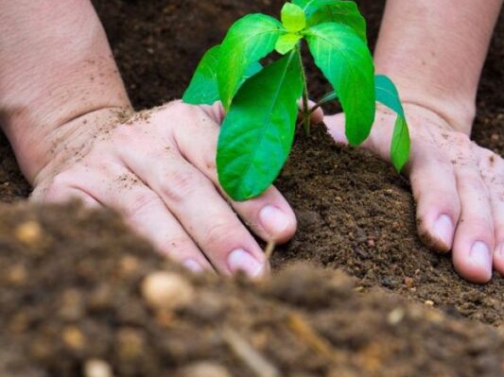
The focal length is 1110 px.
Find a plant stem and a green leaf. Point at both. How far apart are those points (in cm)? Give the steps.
Plant stem: pixel (304, 95), depth ≈ 70.3 cm
Green leaf: pixel (260, 128), depth ≈ 65.5 cm
Difference in the image plane ≈ 3.6 cm
Depth difference = 70.3 - 65.5 = 4.8 cm
Distance = √(difference in the image plane² + depth difference²) = √(3.6² + 4.8²) = 6.0 cm
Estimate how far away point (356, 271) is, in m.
0.675
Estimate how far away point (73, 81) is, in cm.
84.1
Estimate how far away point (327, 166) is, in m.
0.727
